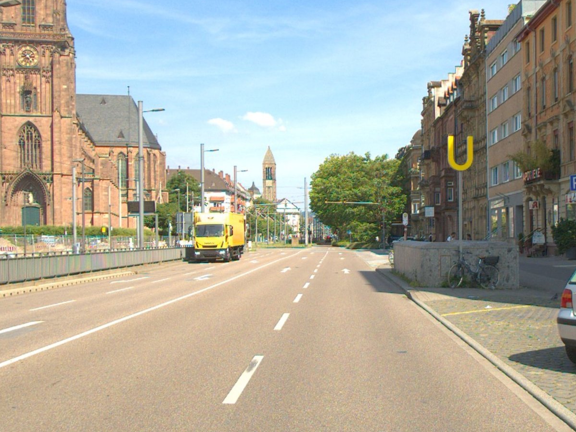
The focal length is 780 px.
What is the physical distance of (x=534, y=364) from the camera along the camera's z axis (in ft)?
29.8

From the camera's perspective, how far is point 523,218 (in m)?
54.6

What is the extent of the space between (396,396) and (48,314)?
11.2 m

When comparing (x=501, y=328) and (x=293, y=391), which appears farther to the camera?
(x=501, y=328)

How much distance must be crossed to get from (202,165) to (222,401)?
57.7 meters

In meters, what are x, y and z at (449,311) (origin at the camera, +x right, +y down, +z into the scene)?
(3.33, 1.90, 15.84)

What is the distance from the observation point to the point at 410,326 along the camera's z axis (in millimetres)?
13273

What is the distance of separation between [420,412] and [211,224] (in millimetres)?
46969

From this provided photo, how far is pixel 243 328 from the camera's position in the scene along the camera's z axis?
1320 centimetres

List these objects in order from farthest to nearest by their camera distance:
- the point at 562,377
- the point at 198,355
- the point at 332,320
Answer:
the point at 332,320 > the point at 198,355 > the point at 562,377

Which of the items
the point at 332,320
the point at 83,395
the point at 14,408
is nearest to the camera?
the point at 14,408

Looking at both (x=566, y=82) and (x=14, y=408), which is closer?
(x=14, y=408)

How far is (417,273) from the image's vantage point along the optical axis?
25.0m

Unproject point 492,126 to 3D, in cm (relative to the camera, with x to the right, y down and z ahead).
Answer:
(1767, -743, 6626)

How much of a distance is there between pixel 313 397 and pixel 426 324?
21.7ft

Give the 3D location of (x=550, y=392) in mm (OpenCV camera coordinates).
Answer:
(2578, 1656, 7442)

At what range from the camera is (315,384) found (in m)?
8.05

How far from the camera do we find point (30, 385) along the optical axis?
815 cm

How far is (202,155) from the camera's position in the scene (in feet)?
211

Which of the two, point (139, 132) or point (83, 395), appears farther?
point (139, 132)

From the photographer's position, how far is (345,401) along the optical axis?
23.5 ft

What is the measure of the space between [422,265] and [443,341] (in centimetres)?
1245

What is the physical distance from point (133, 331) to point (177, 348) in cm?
211
